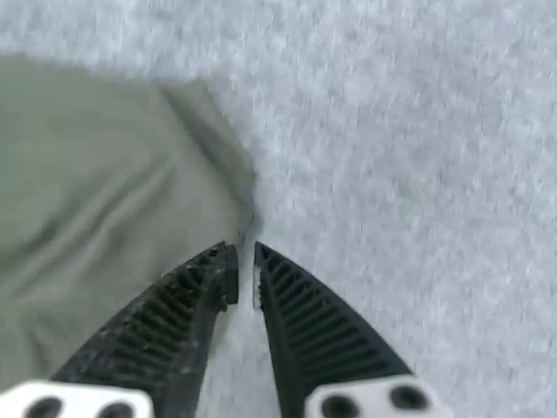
| pixel (137, 409) range from camera | 7 centimetres. |
| pixel (478, 62) depth value | 28 centimetres. |
| line length pixel (375, 321) to pixel (478, 62) | 18 centimetres. |
| pixel (375, 321) depth estimate | 28 centimetres. |
